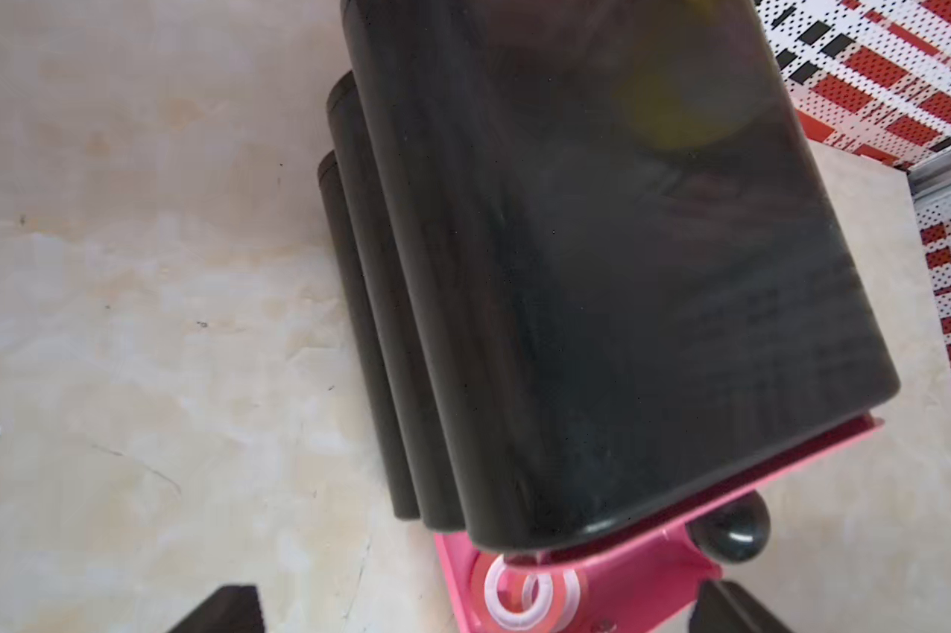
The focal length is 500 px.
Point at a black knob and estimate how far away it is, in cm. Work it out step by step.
Pixel: (728, 533)
Edge pixels: (699, 550), (769, 516)
Size in the image = √((769 - 699)² + (550 - 516)²) = 78 px
Physical size ≈ 2.8 cm
Depth = focal length × physical size / size in the image = 500 × 2.8 / 78 = 17.9 cm
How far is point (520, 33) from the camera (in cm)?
16.9
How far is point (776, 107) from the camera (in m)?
0.210
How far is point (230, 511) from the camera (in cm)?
26.5
